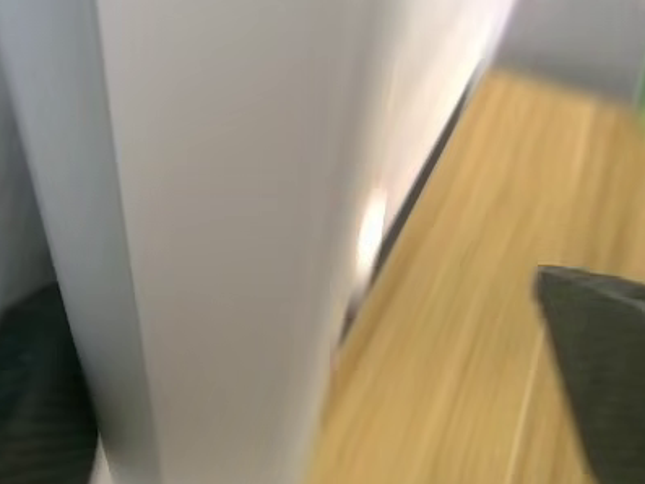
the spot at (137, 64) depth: 0.054 meters.
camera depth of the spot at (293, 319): 0.068 meters.
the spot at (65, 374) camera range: 0.070 meters.
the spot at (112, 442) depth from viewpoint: 0.082 meters.
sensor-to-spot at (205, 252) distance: 0.063 meters.
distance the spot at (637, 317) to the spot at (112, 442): 0.067 meters.
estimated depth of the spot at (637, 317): 0.077 meters.
